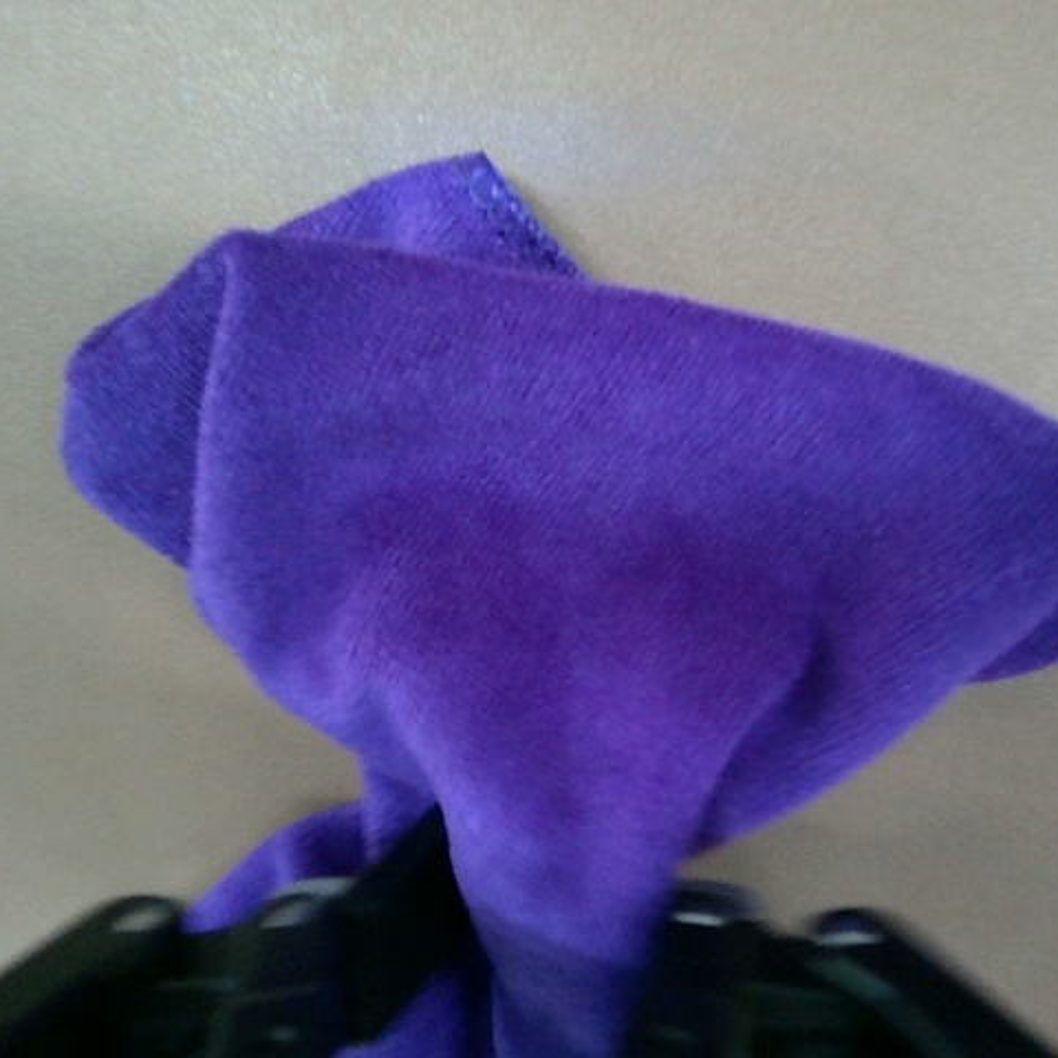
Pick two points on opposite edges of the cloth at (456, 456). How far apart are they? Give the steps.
Actual span ≈ 11.4 cm
Endpoints: (267, 234), (767, 821)
Apparent span = √((767 − 267)² + (821 − 234)²) = 771 px
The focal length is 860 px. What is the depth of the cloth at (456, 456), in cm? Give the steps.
Depth = focal length × actual span / apparent span = 860 × 11.4 / 771 = 12.7 cm
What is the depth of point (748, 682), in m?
0.123
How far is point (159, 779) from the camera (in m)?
0.161
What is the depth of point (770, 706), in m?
0.125
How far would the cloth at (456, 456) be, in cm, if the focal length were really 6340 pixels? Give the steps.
Depth = focal length × actual span / apparent span = 6340 × 11.4 / 771 = 93.7 cm
